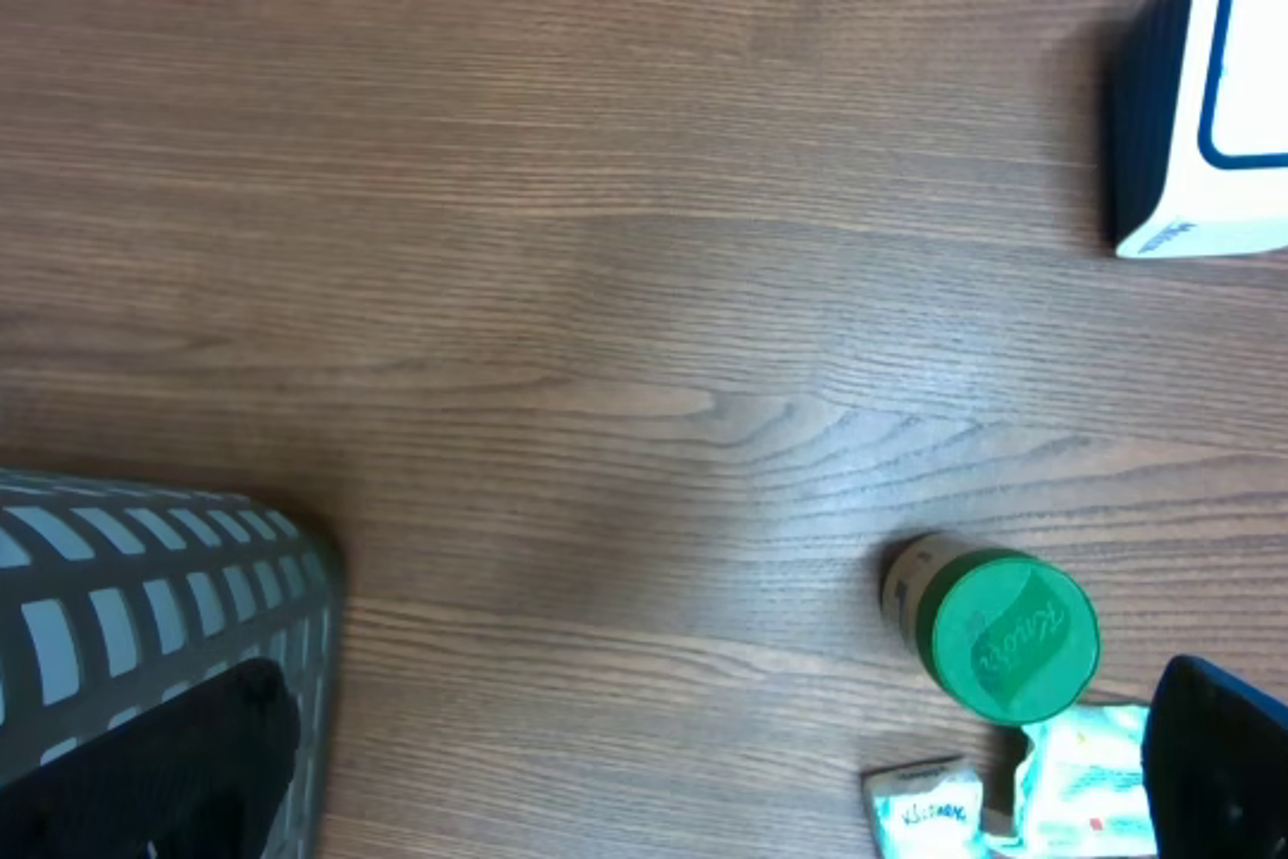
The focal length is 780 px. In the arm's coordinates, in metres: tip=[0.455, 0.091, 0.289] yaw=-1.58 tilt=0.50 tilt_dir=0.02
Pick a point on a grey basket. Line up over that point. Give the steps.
Grey basket: at (101, 588)
Going straight down, the gripper lands at: (679, 524)
Offset right in the image ≈ -0.150 m
Offset up in the image ≈ -0.003 m
Image right, in the arm's axes = (cos(yaw), sin(yaw)) = (cos(-1.58), sin(-1.58)) = (-0.009, -1.000)
Image up, in the arm's axes = (-sin(yaw), cos(yaw)) = (1.000, -0.009)
Move = offset right · image right + offset up · image up = -0.150 · (-0.009, -1.000) + (-0.003) · (1.000, -0.009) = (-0.002, 0.150) m
Goal = tip + move = (0.455, 0.091) + (-0.002, 0.150) = (0.453, 0.241) m
Length of the move = √((-0.002)² + 0.150²) = 0.150 m
Lined up to begin with (within 0.02 m)? 0.150 ≥ 0.02, so no
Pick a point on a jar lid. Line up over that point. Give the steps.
Jar lid: at (1012, 633)
Going straight down, the gripper lands at: (679, 524)
Offset right in the image ≈ 0.129 m
Offset up in the image ≈ -0.034 m
Image right, in the arm's axes = (cos(yaw), sin(yaw)) = (cos(-1.58), sin(-1.58)) = (-0.009, -1.000)
Image up, in the arm's axes = (-sin(yaw), cos(yaw)) = (1.000, -0.009)
Move = offset right · image right + offset up · image up = 0.129 · (-0.009, -1.000) + (-0.034) · (1.000, -0.009) = (-0.035, -0.129) m
Goal = tip + move = (0.455, 0.091) + (-0.035, -0.129) = (0.420, -0.038) m
Length of the move = √((-0.035)² + (-0.129)²) = 0.134 m
Lined up to begin with (within 0.02 m)? 0.134 ≥ 0.02, so no
